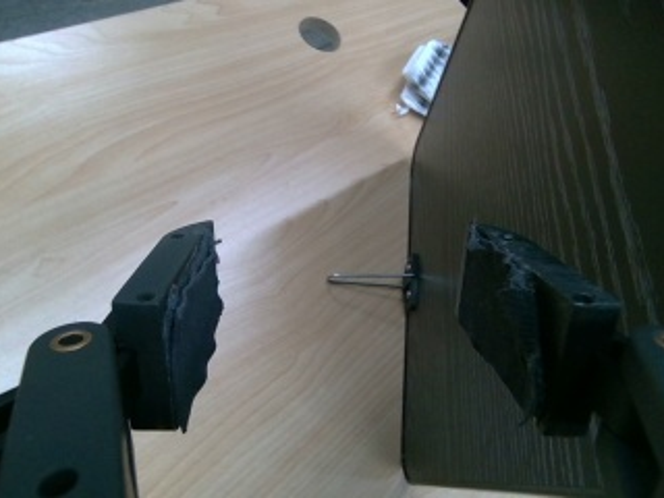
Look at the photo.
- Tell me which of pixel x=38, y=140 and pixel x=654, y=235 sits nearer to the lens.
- In the comparison between pixel x=38, y=140 and pixel x=654, y=235, the closer to the camera is pixel x=654, y=235.
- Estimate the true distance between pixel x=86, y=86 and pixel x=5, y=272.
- The direct distance between pixel x=86, y=86 and pixel x=5, y=272 works out to 169 mm.
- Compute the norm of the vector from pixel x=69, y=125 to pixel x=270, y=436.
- In the real scene, pixel x=69, y=125 and pixel x=270, y=436 are separated by 280 mm, point to point.
